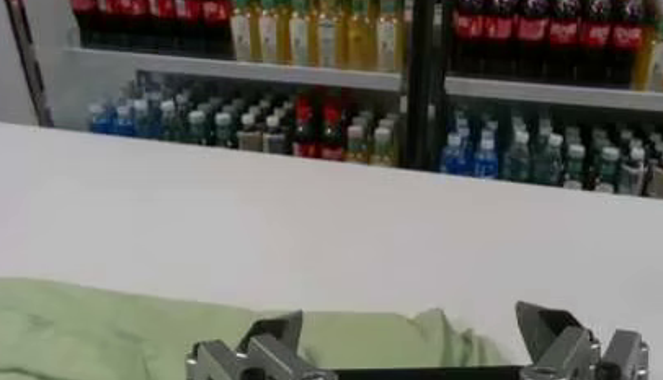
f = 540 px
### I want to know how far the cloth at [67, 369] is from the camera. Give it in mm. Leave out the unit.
358

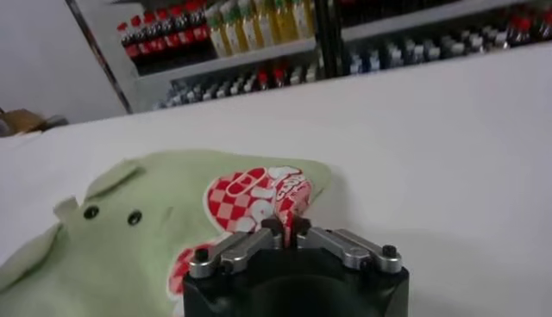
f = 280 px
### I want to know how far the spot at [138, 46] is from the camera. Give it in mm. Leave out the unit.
1266

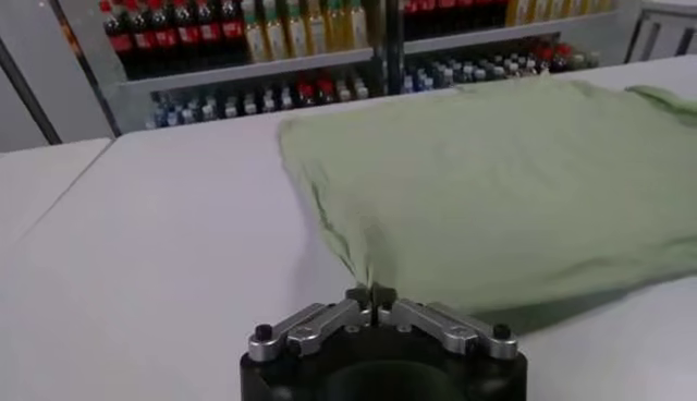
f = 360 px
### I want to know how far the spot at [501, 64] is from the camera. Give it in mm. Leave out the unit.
1502

